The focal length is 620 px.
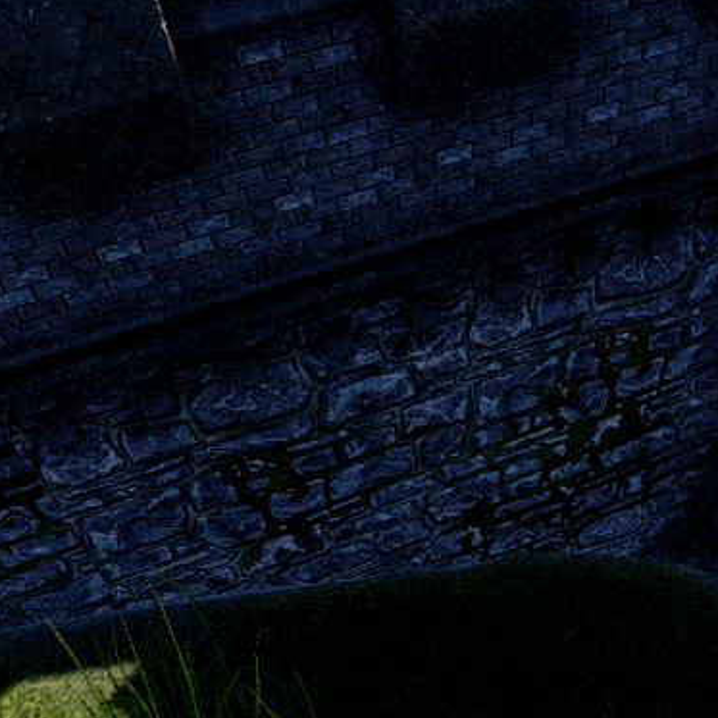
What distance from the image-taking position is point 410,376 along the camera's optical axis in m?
7.41

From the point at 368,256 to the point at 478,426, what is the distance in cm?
350

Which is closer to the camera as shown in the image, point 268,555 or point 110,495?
point 110,495

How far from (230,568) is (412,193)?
5521 millimetres

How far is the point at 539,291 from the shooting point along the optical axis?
733 cm

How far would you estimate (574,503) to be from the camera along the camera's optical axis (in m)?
9.97

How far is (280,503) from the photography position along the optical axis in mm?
7875

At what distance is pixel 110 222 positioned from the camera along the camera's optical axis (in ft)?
15.8

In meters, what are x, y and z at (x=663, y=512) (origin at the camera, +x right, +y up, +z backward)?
(5.22, -2.63, -10.98)

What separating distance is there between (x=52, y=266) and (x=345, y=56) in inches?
113

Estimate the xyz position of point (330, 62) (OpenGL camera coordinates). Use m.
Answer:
(-0.23, 2.31, -4.69)

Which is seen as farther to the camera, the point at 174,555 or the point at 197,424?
the point at 174,555

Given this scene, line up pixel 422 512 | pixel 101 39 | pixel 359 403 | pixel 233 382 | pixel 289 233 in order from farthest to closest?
1. pixel 422 512
2. pixel 359 403
3. pixel 233 382
4. pixel 289 233
5. pixel 101 39

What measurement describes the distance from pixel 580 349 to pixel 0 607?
308 inches

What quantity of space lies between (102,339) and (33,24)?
2.56 meters

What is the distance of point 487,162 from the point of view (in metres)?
5.61

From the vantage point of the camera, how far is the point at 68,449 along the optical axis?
6428mm

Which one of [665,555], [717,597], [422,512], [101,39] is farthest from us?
[665,555]

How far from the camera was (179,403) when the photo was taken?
6.56 metres

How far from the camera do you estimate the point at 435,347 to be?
7.29m

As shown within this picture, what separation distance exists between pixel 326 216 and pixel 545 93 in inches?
87.5

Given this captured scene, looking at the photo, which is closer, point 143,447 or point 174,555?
point 143,447

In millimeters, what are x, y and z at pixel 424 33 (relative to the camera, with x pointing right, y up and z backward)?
(463, 2326, -4321)
